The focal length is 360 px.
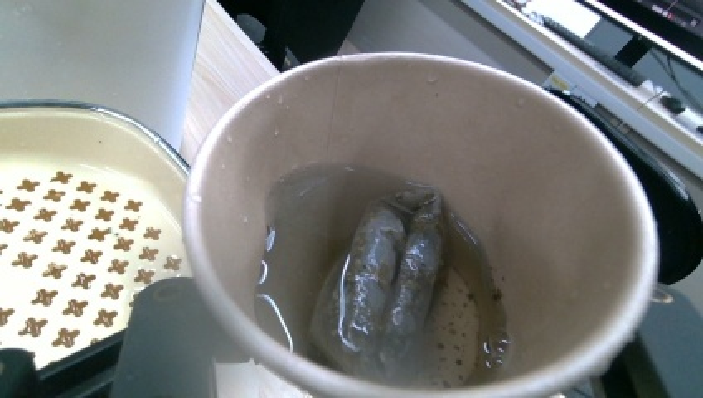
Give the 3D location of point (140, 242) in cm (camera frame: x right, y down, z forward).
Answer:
(-9.5, 2.0, 16.1)

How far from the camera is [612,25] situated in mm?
1408

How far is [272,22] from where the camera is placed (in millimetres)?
1656

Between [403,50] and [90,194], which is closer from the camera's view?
[90,194]

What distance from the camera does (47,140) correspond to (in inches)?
6.43

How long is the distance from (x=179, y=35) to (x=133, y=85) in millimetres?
40

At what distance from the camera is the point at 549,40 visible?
3.925ft

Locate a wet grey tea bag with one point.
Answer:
[390, 281]

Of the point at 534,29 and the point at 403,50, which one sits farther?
the point at 403,50

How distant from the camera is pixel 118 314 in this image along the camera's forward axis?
13.9 centimetres

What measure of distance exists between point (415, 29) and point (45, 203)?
1.609 metres

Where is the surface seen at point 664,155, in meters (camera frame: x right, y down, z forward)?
(0.959, -0.133, 1.095)

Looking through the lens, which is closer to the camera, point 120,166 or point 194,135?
point 120,166

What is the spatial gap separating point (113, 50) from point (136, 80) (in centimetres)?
2.2

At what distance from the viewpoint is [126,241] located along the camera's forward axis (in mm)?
160

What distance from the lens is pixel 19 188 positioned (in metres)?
0.156

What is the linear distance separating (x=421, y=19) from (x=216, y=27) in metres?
1.191

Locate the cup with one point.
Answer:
[531,191]

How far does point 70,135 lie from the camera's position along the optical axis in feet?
0.547
